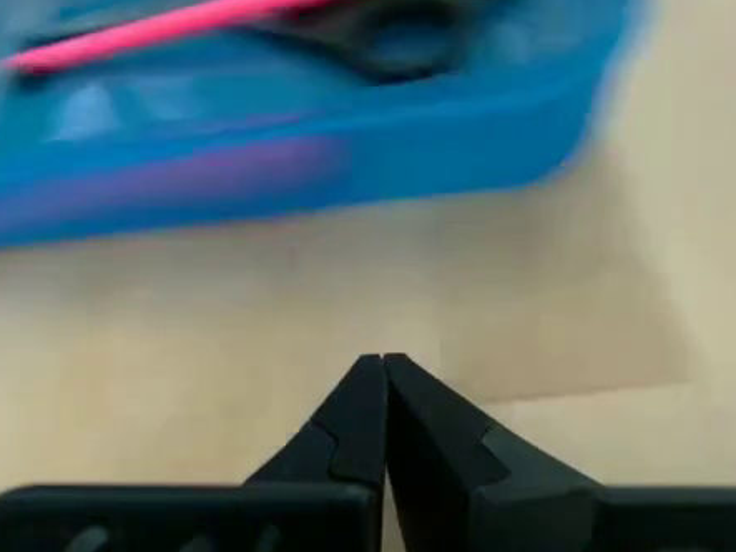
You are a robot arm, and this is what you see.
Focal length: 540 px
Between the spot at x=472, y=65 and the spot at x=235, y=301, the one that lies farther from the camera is the spot at x=472, y=65.
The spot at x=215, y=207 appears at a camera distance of 141 mm.
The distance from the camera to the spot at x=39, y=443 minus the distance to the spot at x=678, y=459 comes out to 22 mm.
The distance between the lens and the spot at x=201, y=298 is 137 mm.
